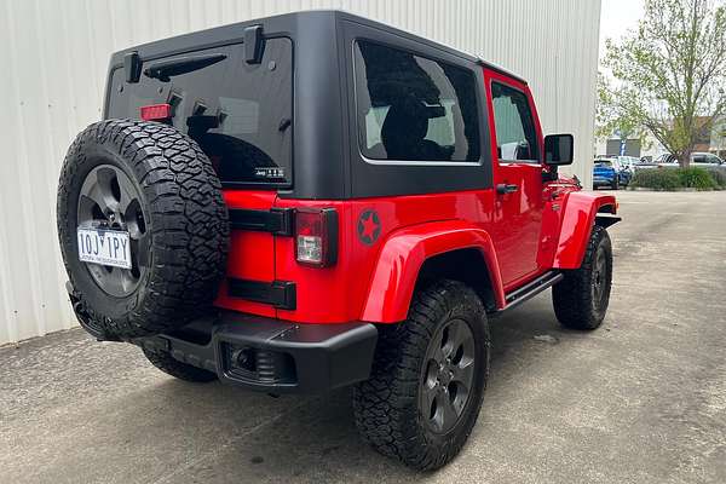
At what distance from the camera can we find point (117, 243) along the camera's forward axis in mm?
2072

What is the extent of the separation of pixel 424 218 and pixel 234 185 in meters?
0.86

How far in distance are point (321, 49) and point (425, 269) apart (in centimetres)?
111

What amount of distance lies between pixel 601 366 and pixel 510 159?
163 cm

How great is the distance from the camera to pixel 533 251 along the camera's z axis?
3.63m

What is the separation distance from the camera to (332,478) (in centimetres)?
236

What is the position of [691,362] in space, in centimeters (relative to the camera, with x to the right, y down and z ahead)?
(234, 86, 370)

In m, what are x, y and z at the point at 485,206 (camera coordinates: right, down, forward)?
(0.69, -0.20, 2.90)

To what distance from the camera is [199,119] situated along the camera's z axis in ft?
7.55

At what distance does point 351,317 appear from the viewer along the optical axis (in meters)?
2.05

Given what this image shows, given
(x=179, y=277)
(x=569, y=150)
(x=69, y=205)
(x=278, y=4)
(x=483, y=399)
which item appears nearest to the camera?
(x=179, y=277)

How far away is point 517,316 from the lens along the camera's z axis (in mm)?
4883

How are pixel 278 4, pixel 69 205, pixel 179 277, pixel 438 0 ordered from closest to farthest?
pixel 179 277
pixel 69 205
pixel 278 4
pixel 438 0

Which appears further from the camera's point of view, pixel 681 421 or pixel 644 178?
pixel 644 178

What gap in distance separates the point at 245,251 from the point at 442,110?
1237 mm

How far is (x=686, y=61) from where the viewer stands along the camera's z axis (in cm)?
2305

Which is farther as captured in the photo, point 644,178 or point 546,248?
point 644,178

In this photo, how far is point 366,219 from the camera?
81.1 inches

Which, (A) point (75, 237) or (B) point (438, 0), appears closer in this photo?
(A) point (75, 237)

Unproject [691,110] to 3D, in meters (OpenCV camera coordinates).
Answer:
(15.18, -6.07, 24.02)

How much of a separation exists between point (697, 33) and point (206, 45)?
87.4ft

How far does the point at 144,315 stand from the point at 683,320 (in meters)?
4.63

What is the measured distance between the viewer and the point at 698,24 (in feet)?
74.0
